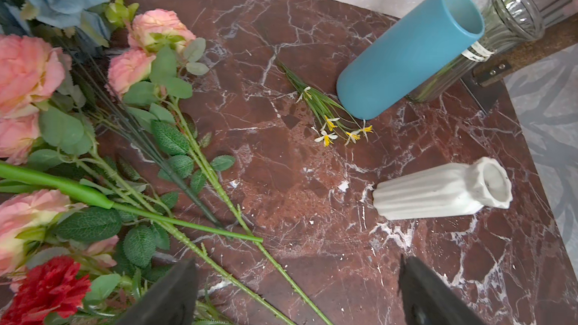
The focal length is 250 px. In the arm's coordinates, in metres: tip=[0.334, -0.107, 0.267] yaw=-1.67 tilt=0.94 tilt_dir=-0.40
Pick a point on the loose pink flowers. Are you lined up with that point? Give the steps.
Loose pink flowers: at (10, 75)
Spot straight below the gripper: (220, 253)
Offset right in the image ~ -0.189 m
Offset up in the image ~ 0.124 m
Image right, in the arm's axes = (cos(yaw), sin(yaw)) = (cos(-1.67), sin(-1.67)) = (-0.099, -0.995)
Image up, in the arm's axes = (-sin(yaw), cos(yaw)) = (0.995, -0.099)
Move = offset right * image right + offset up * image up = -0.189 * (-0.099, -0.995) + 0.124 * (0.995, -0.099) = (0.142, 0.176) m
New position = tip + move = (0.334, -0.107) + (0.142, 0.176) = (0.476, 0.069) m
Distance to move = sqrt(0.142**2 + 0.176**2) = 0.226 m
Lined up (within 0.02 m)? 0.226 >= 0.02, so no
